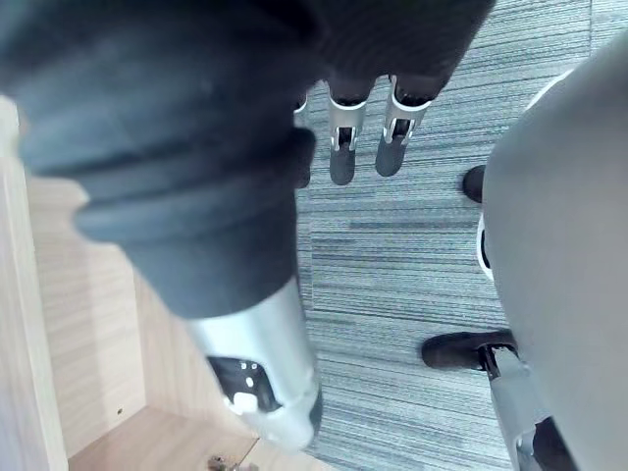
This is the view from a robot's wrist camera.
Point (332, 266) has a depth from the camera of 25.3 inches.
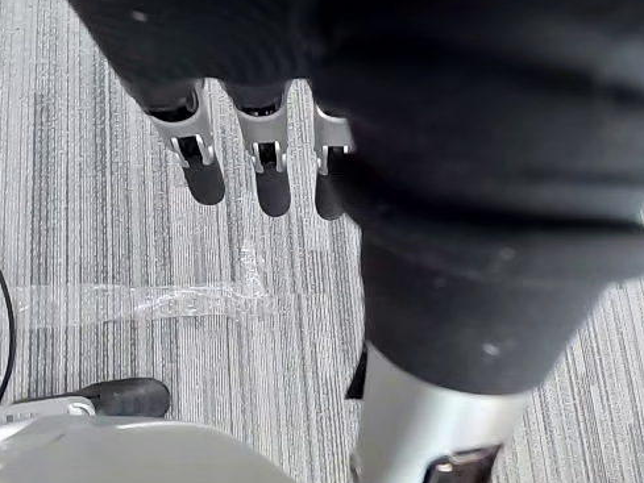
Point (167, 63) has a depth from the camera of 2.7 inches.
